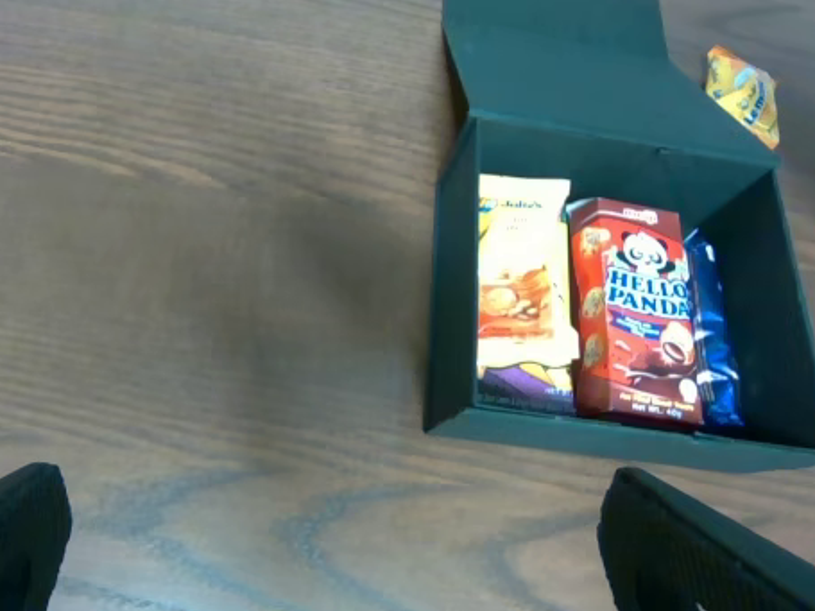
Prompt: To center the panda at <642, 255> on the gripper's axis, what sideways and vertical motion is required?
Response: right by 194 millimeters, down by 66 millimeters

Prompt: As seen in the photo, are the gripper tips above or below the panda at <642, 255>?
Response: below

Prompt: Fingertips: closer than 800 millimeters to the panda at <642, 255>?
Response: yes

